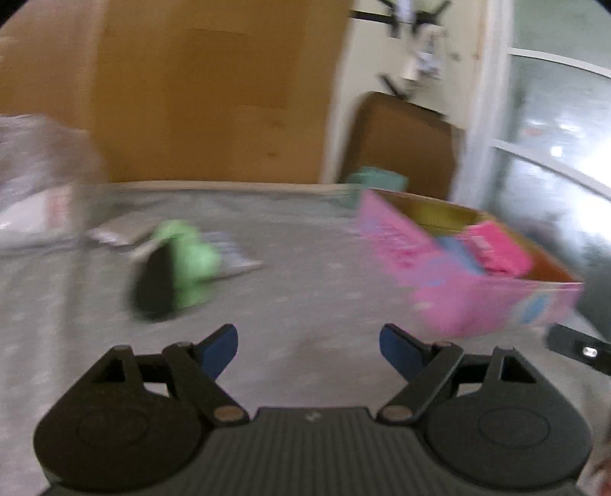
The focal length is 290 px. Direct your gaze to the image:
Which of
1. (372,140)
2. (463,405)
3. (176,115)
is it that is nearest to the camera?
(463,405)

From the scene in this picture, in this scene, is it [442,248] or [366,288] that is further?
[366,288]

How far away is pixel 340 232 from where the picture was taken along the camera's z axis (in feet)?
1.48

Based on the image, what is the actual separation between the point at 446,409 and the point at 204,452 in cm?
5.4

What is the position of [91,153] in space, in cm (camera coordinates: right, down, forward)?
(-31.8, -15.1, 29.1)

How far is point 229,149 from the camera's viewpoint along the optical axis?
41.4 centimetres

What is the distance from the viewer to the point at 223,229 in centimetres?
38.9

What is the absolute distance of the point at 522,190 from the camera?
516 mm

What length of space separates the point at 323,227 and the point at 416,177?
0.884 feet

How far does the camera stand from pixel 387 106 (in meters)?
0.47

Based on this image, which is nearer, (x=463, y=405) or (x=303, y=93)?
(x=463, y=405)

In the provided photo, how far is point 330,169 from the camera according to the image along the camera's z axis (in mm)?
511

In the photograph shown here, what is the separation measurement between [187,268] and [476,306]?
0.27 metres

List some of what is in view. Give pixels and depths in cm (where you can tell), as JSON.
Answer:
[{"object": "blue cloth", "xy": [455, 252]}, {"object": "crumpled clear plastic bag", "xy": [37, 190]}, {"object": "window", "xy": [554, 171]}, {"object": "pink tin box", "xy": [477, 305], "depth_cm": 22.9}, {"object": "folded pink cloth", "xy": [497, 252], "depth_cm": 36.1}, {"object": "teal cup", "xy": [376, 181], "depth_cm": 50.8}]

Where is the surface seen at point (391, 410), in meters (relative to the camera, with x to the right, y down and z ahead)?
(0.018, 0.035, 0.057)

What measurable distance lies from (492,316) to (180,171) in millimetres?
464

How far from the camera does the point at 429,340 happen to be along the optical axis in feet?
0.79

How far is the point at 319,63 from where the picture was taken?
392 millimetres
